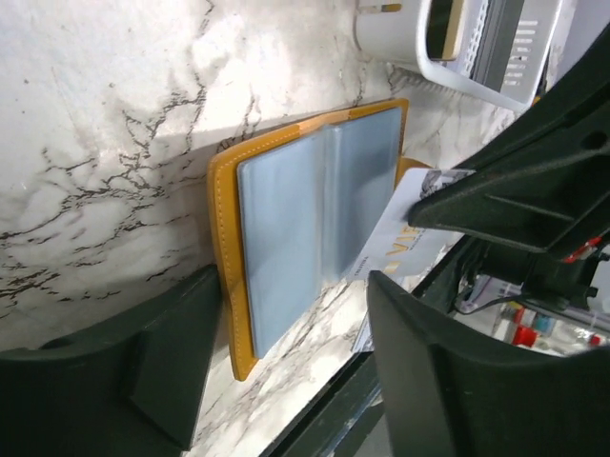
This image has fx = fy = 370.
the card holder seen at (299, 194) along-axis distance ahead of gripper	0.038 m
